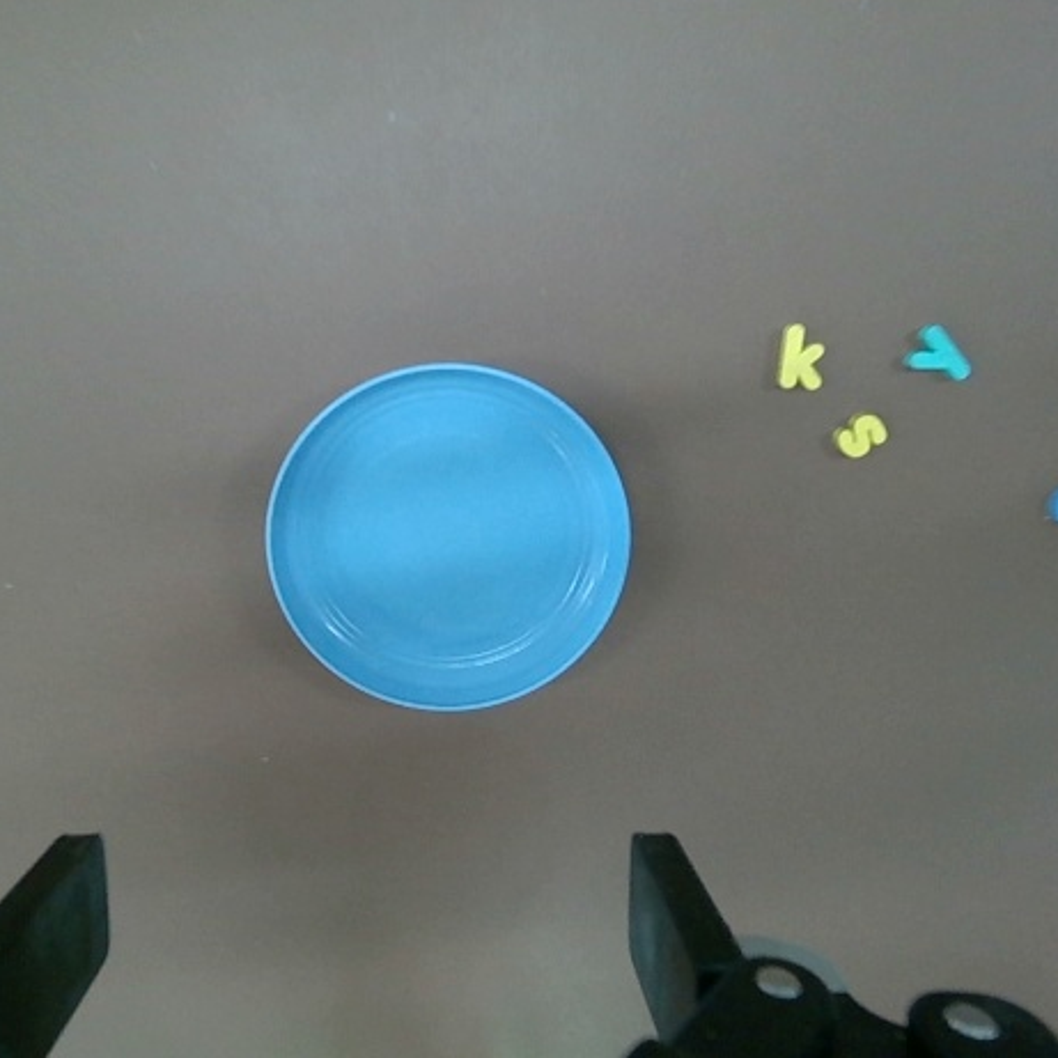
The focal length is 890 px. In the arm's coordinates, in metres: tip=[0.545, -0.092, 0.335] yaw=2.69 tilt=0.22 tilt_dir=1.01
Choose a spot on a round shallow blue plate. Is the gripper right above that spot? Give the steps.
Round shallow blue plate: at (448, 512)
Going straight down, the gripper lands at: (422, 443)
Gap right in the image ~ 0.015 m
Gap up in the image ~ -0.040 m
Image right, in the arm's axes = (cos(yaw), sin(yaw)) = (cos(2.69), sin(2.69)) = (-0.900, 0.436)
Image up, in the arm's axes = (-sin(yaw), cos(yaw)) = (-0.436, -0.900)
Move = gap right * image right + gap up * image up = 0.015 * (-0.900, 0.436) + (-0.040) * (-0.436, -0.900) = (0.004, 0.043) m
Goal = tip + move = (0.545, -0.092) + (0.004, 0.043) = (0.549, -0.049) m
Distance to move = sqrt(0.004**2 + 0.043**2) = 0.043 m
Lined up (within 0.02 m)? 0.043 >= 0.02, so no
